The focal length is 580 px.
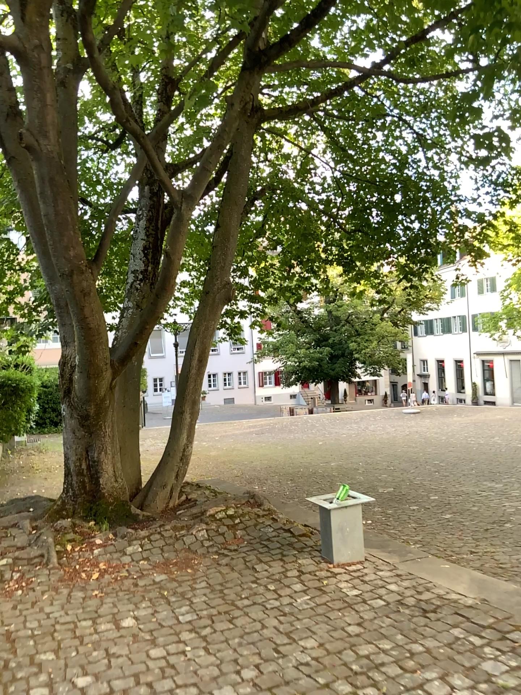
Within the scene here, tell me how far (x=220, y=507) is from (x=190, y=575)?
130cm

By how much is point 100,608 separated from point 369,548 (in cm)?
191

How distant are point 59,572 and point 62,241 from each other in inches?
86.3

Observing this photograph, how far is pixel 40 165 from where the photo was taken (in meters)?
3.94

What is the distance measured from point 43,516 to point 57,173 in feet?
9.13

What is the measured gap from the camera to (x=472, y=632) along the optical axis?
2783 mm

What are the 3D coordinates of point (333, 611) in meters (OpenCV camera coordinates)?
(0.40, 1.44, 3.07)

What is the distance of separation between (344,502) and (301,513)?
3.23 ft

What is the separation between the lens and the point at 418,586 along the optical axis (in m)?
3.36

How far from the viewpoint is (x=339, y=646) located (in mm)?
2693

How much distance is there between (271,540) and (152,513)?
3.81ft

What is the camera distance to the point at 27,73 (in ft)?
12.1

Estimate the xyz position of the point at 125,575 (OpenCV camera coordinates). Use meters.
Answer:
(-0.87, 1.52, 3.72)

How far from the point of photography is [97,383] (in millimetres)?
4723

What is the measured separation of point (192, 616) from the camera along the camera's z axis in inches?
122

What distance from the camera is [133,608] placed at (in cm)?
322

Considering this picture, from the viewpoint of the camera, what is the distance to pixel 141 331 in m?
4.48

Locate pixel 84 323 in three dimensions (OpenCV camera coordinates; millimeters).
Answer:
(-1345, -129, 4438)
